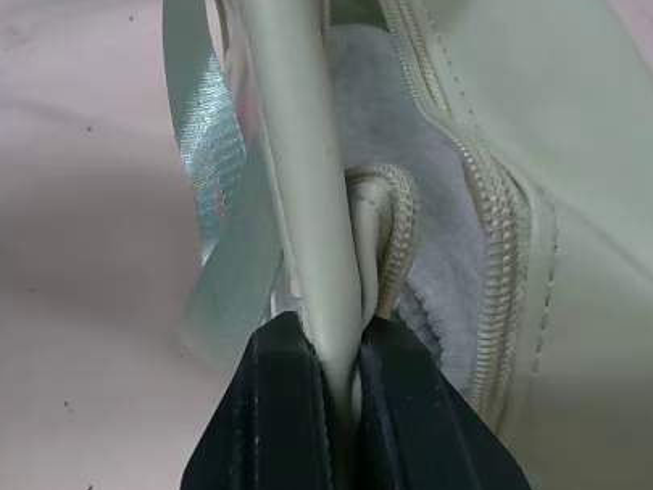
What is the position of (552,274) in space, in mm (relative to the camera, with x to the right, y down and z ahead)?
(31, 4, 91)

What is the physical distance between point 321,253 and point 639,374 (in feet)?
0.166

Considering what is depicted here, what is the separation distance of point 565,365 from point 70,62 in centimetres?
32.0

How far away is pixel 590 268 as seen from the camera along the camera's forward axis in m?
0.094

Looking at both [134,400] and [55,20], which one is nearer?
[134,400]

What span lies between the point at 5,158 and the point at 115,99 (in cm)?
6.2

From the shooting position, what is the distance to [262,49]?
9.2cm

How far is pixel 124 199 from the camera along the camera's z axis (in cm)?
27.9

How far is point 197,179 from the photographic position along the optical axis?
0.196 m

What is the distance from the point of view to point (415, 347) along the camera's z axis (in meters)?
0.080

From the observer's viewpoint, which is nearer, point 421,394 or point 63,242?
point 421,394

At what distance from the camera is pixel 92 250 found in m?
0.262

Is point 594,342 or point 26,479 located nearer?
point 594,342

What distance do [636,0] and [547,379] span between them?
1.122 ft

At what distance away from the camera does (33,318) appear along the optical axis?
24.2cm

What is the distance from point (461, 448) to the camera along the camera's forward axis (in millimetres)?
66

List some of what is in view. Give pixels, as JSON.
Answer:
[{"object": "green pouch", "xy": [529, 171]}]

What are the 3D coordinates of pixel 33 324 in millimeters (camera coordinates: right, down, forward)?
(-116, 32, 240)
